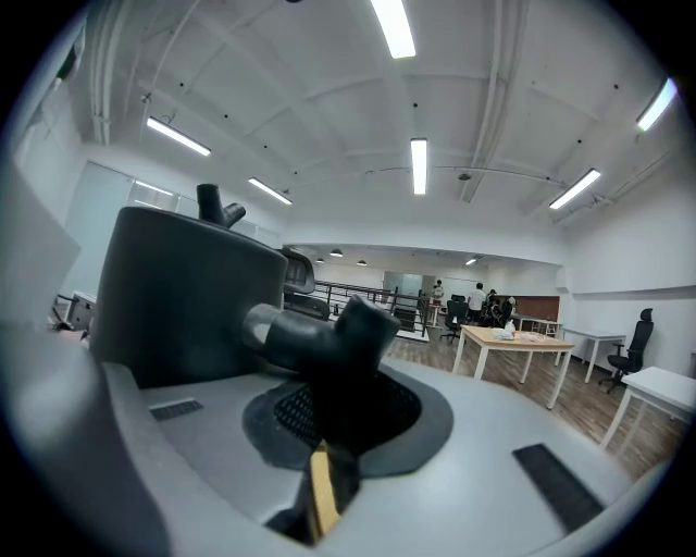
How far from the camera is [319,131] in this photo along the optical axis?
263.8cm

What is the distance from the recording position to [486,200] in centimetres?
310.7

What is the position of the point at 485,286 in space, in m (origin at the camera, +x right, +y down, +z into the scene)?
(4.062, 0.361, 4.065)

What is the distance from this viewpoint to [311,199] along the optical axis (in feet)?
16.540

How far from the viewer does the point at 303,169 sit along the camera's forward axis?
12.889 ft

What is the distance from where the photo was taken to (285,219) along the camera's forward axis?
542.1cm

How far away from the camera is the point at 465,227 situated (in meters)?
3.367

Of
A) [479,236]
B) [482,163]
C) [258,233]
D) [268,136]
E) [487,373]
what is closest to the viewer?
[487,373]

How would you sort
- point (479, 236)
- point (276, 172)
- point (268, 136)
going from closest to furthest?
point (268, 136) → point (479, 236) → point (276, 172)

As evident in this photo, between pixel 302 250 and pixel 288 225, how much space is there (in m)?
1.021

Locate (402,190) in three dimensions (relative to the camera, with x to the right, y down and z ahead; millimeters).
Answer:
(1403, -2179, 3901)

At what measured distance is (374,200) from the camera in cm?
422.3

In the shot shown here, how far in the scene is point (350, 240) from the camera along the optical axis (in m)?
4.547

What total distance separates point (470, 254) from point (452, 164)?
206.0 centimetres

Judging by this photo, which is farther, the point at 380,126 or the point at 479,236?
the point at 479,236

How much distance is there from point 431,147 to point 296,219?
14.559 ft

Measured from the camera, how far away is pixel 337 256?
5.205 meters

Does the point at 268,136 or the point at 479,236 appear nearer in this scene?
the point at 268,136

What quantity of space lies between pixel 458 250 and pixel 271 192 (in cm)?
470.2

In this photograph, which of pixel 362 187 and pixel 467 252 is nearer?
pixel 467 252

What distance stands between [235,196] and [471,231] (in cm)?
637.1

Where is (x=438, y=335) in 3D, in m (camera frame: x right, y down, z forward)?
(2.507, 1.707, 4.107)

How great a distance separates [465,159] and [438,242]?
1909 mm
